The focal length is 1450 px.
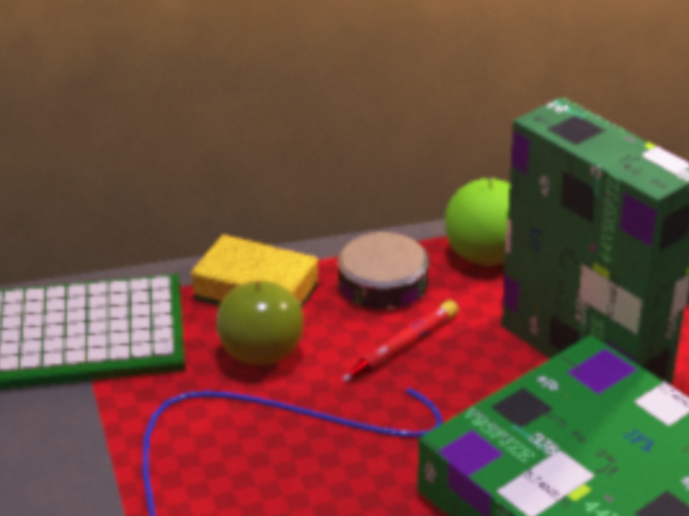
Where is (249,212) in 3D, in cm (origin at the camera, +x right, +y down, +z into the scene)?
(-11.7, -5.5, 178.7)

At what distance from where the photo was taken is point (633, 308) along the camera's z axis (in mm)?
1162

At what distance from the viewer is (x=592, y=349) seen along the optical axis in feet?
3.93

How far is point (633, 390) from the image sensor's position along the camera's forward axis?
115.6 centimetres

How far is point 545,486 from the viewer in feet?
3.52

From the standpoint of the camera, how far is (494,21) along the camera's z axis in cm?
171.0

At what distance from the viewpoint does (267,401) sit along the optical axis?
1.24m

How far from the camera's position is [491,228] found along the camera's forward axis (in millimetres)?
1344

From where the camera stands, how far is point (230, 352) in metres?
1.26

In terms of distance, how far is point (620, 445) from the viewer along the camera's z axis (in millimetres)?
1106
